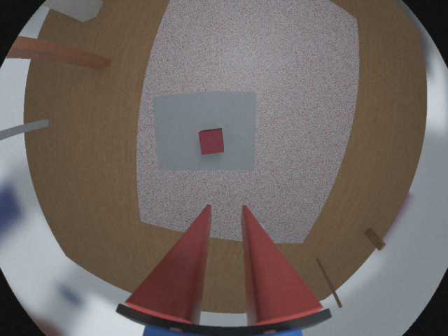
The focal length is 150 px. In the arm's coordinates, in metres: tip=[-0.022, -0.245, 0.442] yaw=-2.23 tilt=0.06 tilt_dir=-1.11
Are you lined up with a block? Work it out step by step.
Block: pixel (211, 141)
Where the gripper would land: (224, 141)
Error right in the picture ≈ -0.035 m
Error up in the picture ≈ 0.011 m
Picture right, in the arm's axes = (cos(yaw), sin(yaw)) = (cos(-2.23), sin(-2.23)) = (-0.612, -0.790)
Picture up, in the arm's axes = (-sin(yaw), cos(yaw)) = (0.790, -0.612)
Move = error right × picture right + error up × picture up = -0.035 × (-0.612, -0.790) + 0.011 × (0.790, -0.612) = (0.030, 0.021) m
Target = tip + move = (-0.022, -0.245) + (0.030, 0.021) = (0.008, -0.224) m
Distance to move = √(0.030² + 0.021²) = 0.037 m
Lined up (within 0.02 m)? 0.037 ≥ 0.02, so no
